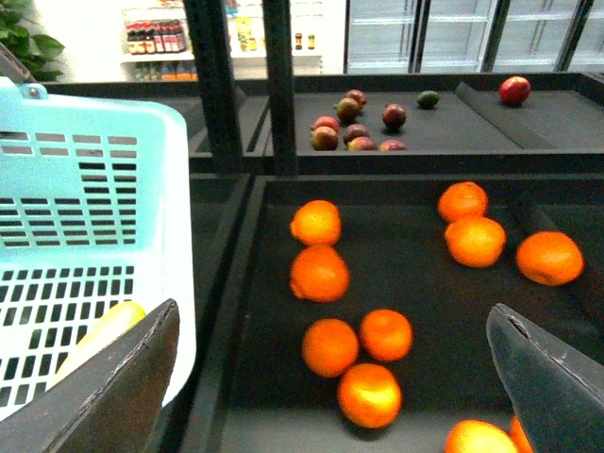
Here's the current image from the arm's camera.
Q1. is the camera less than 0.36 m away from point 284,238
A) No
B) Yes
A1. A) No

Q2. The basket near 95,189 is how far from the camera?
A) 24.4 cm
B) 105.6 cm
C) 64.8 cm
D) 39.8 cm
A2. D) 39.8 cm

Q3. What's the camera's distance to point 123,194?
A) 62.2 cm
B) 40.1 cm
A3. B) 40.1 cm

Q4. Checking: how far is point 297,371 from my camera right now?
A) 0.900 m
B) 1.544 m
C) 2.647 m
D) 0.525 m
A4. D) 0.525 m

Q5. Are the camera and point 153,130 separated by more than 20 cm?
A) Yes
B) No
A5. A) Yes

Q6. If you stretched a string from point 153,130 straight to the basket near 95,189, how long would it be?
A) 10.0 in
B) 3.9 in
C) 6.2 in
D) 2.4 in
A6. B) 3.9 in

